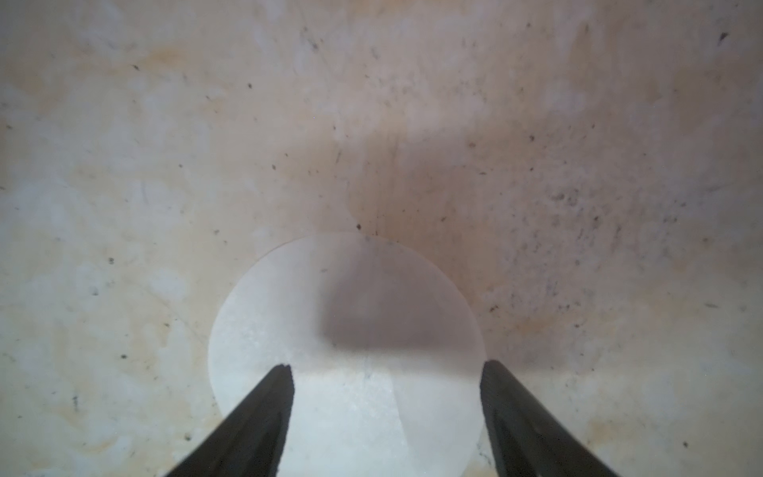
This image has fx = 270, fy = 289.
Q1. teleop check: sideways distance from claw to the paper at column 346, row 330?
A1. Left 1.8 cm.

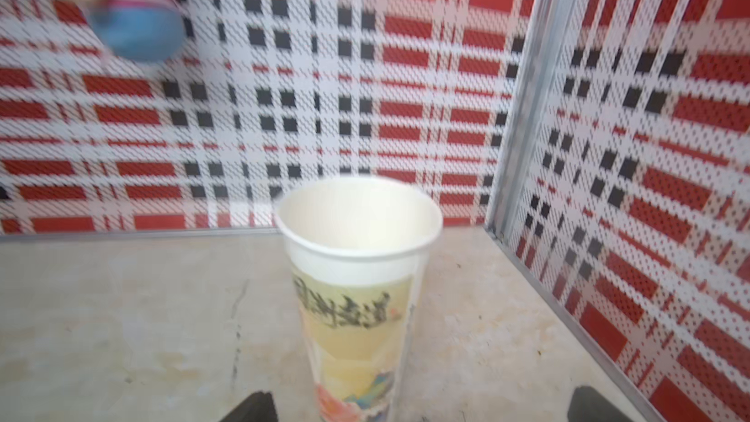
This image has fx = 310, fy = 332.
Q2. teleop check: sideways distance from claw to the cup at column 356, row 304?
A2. Left 3.0 cm.

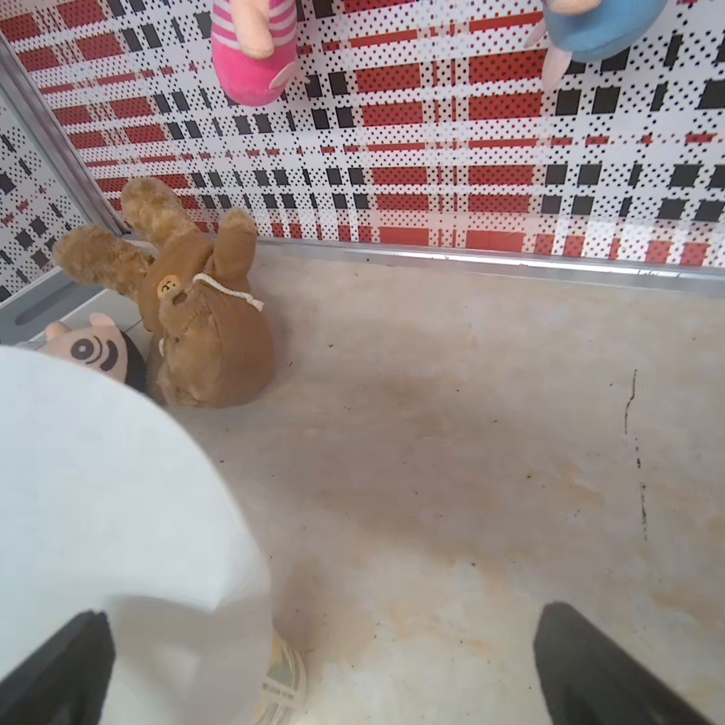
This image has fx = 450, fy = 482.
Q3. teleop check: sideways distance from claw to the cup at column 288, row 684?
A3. Left 2.0 cm.

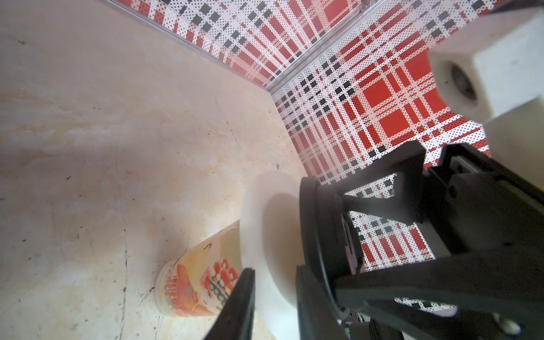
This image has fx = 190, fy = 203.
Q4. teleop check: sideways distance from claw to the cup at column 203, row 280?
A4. Left 5.8 cm.

